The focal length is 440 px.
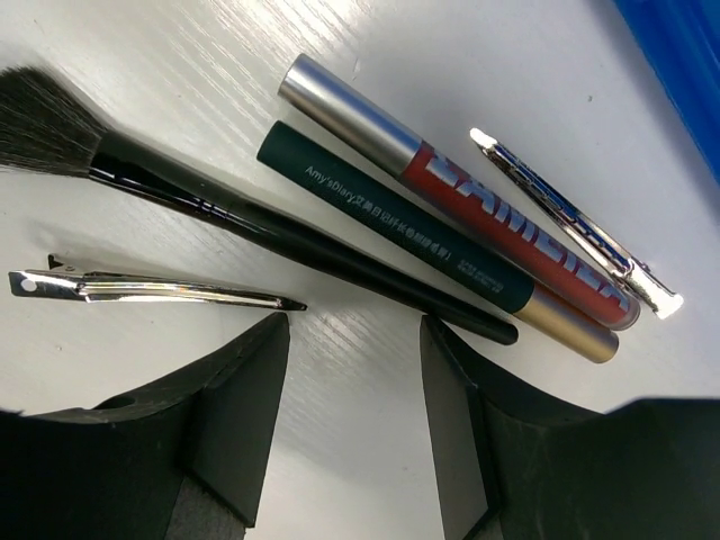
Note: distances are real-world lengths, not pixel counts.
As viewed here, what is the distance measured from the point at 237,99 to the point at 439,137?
0.193 feet

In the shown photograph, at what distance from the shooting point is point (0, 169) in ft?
0.424

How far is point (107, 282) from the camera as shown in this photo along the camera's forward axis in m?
0.139

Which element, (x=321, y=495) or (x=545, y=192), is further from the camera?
(x=321, y=495)

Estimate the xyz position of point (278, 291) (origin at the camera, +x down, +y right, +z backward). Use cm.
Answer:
(0.8, -3.1, -14.9)

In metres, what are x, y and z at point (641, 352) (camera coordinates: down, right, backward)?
(0.032, 0.101, -0.163)

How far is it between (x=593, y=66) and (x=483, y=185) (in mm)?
44

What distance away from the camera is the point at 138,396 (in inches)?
3.09

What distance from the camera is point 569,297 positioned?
0.468 feet

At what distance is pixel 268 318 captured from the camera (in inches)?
5.33

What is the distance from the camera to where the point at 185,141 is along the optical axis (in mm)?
128

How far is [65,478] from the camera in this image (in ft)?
0.154

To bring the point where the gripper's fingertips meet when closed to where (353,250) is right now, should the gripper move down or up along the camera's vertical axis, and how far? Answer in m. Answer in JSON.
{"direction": "up", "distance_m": 0.024}

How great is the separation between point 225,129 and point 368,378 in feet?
0.321

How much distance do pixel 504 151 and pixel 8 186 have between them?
0.149m

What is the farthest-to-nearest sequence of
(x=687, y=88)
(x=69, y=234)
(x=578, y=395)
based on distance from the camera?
1. (x=578, y=395)
2. (x=69, y=234)
3. (x=687, y=88)

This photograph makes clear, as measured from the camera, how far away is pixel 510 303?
0.140 meters

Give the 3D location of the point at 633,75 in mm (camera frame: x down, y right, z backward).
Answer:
(-55, 75, -125)

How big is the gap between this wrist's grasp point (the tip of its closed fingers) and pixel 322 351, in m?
0.019

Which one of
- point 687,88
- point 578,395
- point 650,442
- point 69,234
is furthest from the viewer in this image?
point 578,395

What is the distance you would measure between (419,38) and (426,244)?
0.057m

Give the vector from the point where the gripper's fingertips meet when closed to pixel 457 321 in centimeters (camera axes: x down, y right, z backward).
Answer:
(-0.1, 3.5, 0.1)

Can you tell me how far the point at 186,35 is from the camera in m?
0.117

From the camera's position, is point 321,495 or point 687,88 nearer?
point 687,88

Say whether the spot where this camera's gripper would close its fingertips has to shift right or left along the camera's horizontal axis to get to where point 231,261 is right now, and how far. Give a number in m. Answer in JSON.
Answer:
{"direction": "left", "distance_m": 0.039}

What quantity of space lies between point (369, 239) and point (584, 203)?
69 mm
